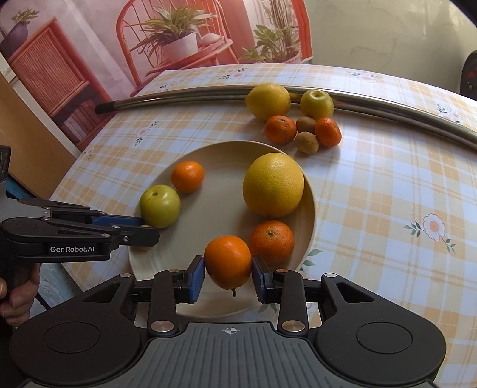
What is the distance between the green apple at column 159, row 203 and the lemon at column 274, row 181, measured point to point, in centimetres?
12 centimetres.

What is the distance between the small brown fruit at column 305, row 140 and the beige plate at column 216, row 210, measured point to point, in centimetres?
13 centimetres.

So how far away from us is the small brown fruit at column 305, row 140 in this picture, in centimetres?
24 centimetres.

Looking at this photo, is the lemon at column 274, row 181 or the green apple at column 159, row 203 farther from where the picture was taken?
The green apple.

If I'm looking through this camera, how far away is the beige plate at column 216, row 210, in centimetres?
24 centimetres.

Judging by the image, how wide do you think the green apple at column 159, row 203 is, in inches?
2 inches.

